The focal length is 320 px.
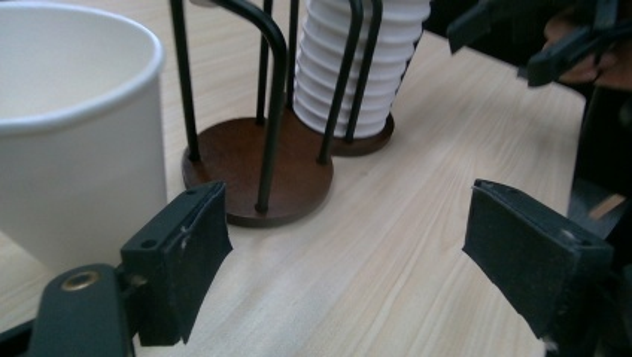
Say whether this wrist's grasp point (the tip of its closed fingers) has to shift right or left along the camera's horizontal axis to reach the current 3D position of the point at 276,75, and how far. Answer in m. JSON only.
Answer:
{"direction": "left", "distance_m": 0.026}

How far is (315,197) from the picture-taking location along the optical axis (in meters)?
0.219

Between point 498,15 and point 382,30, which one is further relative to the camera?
point 498,15

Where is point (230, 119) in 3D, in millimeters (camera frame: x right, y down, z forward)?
(-70, -48, 262)

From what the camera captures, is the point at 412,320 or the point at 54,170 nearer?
the point at 54,170

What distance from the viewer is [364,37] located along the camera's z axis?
0.689ft

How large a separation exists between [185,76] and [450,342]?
20.6 cm

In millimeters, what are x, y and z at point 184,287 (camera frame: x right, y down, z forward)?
(-30, 24, 72)

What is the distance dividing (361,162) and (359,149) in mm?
11

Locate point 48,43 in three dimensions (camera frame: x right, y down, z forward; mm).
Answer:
(-122, -62, 146)

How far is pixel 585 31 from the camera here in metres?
0.206

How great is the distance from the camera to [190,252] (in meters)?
0.075

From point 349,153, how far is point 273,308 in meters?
0.142

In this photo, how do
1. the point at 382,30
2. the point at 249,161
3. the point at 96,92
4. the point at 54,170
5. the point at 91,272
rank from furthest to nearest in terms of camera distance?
the point at 249,161 → the point at 382,30 → the point at 96,92 → the point at 54,170 → the point at 91,272

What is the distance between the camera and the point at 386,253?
210 mm

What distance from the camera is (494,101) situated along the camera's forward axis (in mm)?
401

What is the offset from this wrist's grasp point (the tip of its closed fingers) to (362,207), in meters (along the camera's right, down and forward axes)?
(0.024, 0.013, 0.121)

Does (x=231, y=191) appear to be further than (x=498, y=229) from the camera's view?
Yes

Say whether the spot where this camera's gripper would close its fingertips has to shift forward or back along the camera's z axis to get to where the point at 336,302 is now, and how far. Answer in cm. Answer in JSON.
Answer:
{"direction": "forward", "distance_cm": 6.7}

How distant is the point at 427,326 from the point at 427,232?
0.224 feet

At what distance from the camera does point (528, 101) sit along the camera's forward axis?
0.421m

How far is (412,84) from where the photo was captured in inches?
15.51

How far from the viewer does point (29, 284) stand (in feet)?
0.522

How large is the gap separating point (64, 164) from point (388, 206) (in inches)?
7.66

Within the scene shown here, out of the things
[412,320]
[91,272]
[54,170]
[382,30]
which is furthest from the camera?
[382,30]

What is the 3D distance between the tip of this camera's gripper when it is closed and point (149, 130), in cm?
8.0

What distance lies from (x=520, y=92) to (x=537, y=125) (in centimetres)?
8.1
